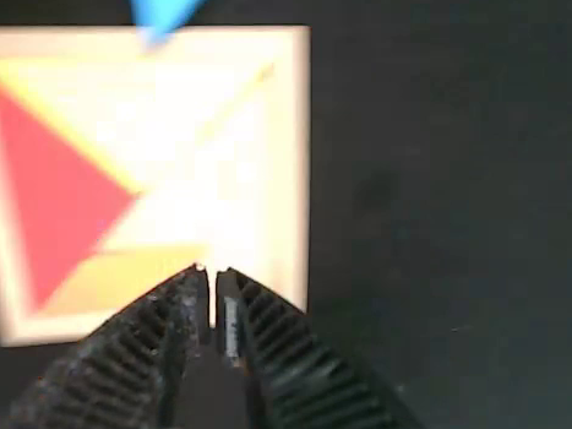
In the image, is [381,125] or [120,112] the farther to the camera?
[381,125]

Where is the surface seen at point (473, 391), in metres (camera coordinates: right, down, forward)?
(0.101, 0.096, 0.312)

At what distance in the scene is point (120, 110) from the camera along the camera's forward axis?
205 millimetres

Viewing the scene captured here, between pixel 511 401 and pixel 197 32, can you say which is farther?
pixel 511 401

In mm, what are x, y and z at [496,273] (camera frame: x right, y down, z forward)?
(105, 30, 289)

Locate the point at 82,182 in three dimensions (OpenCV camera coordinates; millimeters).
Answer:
(-78, -12, 208)

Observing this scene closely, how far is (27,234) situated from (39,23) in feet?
0.26

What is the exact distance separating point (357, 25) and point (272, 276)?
0.366 feet

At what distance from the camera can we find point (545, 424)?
0.34 meters

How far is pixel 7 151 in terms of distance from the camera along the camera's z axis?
7.70 inches

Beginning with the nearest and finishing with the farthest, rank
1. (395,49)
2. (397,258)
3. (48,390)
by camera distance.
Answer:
(48,390) < (395,49) < (397,258)

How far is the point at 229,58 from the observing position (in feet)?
0.69

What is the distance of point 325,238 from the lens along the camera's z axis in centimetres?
25.2

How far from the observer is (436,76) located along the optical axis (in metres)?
0.24

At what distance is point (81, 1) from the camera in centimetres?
19.4

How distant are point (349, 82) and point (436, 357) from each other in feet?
0.50

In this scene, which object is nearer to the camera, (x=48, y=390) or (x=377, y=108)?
(x=48, y=390)

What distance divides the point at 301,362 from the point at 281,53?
14.9 centimetres

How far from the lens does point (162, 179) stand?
219 mm

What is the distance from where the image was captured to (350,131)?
0.781 feet

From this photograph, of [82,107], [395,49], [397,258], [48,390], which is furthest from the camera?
[397,258]

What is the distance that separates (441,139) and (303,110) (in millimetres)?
67

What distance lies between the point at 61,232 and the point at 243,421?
130mm
